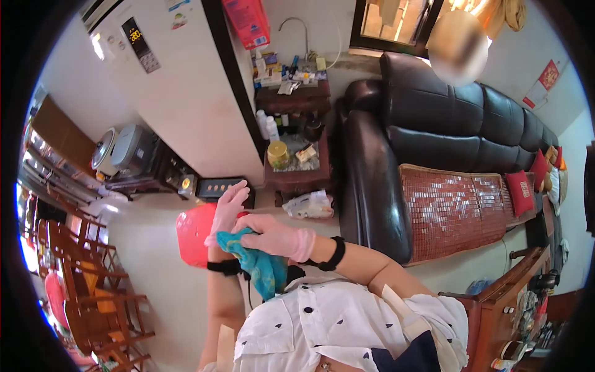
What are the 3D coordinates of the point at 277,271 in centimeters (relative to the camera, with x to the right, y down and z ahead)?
(-6.3, 16.5, 35.6)

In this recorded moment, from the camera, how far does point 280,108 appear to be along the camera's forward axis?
2.726 feet

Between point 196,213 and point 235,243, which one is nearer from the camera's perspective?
point 235,243

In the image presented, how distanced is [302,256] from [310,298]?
0.08 metres

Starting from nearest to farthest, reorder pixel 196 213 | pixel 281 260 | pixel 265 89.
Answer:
pixel 281 260, pixel 265 89, pixel 196 213

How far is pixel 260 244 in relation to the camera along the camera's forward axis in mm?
298

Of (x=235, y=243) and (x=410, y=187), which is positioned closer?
(x=235, y=243)

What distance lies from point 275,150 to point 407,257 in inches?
29.90

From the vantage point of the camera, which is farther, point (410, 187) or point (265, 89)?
point (410, 187)

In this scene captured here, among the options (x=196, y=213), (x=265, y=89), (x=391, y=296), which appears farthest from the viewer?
(x=196, y=213)

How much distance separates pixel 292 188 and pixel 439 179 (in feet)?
3.02

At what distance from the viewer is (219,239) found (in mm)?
272

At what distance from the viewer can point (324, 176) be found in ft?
3.07

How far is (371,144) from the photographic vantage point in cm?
84.6

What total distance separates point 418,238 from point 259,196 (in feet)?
3.51

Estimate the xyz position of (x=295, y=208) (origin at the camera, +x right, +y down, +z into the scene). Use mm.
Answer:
(-74, 115, 1104)

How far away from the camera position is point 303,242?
0.32 m

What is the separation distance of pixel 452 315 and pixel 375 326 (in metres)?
0.10

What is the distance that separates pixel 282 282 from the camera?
0.39 metres

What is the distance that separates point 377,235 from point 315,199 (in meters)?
0.47

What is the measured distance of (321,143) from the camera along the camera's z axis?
3.266 ft

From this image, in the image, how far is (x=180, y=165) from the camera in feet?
3.66

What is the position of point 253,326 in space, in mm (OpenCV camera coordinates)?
(-83, 207, 224)
